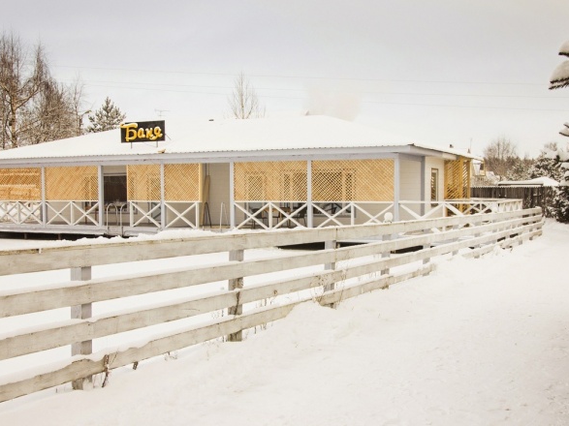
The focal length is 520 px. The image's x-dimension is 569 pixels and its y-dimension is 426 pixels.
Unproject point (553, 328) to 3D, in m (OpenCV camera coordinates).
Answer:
(3.12, 1.34, 5.96)

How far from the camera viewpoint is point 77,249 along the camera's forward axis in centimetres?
377

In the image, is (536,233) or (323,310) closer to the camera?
(323,310)

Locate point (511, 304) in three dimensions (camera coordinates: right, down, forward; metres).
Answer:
(3.22, 1.30, 7.32)

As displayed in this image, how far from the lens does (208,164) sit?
20927 millimetres

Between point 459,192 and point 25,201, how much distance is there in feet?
59.0

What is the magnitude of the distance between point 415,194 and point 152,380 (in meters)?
16.1

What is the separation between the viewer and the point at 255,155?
685 inches

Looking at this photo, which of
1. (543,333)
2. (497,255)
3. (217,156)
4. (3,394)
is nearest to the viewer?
(3,394)

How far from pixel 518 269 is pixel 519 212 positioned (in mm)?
6125

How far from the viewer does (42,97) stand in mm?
46560

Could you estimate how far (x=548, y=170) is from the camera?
37972 mm

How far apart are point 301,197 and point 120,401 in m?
14.5

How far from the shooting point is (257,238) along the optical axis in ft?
17.9

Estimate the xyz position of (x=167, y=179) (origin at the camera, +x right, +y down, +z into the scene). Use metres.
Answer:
(-4.32, -1.23, 19.51)

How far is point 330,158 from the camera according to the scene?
16675mm

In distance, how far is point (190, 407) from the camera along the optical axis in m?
3.67

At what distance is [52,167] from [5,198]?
2.88 meters

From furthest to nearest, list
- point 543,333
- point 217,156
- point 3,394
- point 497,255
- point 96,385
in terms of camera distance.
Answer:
point 217,156 > point 497,255 > point 543,333 > point 96,385 > point 3,394

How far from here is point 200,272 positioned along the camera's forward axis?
185 inches

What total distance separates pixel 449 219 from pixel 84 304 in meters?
8.61

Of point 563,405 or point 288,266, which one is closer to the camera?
point 563,405

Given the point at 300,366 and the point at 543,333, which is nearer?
the point at 300,366
